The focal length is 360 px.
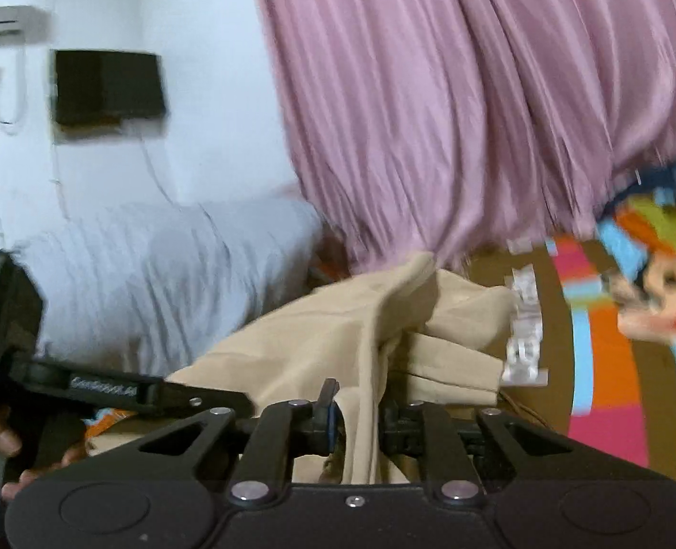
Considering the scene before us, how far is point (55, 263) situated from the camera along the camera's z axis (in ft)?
2.24

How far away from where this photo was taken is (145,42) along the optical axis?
1597 millimetres

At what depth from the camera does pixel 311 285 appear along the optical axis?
1246mm

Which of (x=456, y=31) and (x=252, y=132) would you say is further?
(x=252, y=132)

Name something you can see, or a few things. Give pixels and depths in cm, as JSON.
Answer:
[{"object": "grey-white pillow", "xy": [160, 278], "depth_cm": 79.8}, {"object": "bright multicoloured cartoon-print cloth", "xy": [638, 306], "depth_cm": 43.2}, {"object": "dark wall-mounted box", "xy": [108, 89], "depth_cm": 135.4}]

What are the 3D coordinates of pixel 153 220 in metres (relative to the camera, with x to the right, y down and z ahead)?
(-0.523, -0.161, 0.910)

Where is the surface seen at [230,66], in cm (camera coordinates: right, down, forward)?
(-52.0, -99.9, 144.3)

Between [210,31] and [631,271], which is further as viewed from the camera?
[210,31]

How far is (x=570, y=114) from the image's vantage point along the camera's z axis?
0.92 metres

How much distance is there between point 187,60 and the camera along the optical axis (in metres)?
1.54

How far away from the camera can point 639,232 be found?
0.62 metres

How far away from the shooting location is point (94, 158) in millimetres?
1379

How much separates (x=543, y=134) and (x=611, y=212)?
1.111ft

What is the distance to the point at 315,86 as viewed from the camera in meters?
1.19

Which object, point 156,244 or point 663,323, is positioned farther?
point 156,244

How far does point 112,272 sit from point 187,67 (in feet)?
4.59

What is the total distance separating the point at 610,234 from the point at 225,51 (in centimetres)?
172.8

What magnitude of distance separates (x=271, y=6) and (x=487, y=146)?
1060mm
